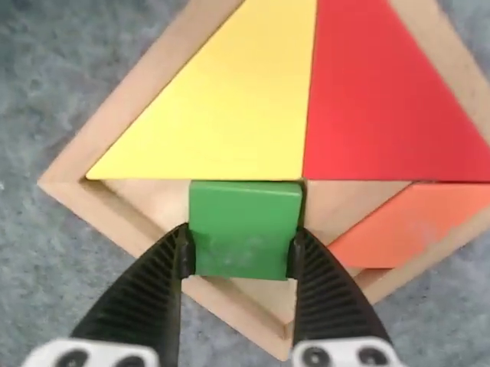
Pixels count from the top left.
If a scanner swept across the photo starting from its right edge, which would it reach first, the red triangle near (387, 120) or the green square? the red triangle
Told to pick the object farther right in the photo, which should the robot choose: the green square or the red triangle near (387, 120)? the red triangle
Sweeping sideways from the photo's centre, which direction gets you to the square wooden tray near (133, 212) before you hit the edge, right or left? left
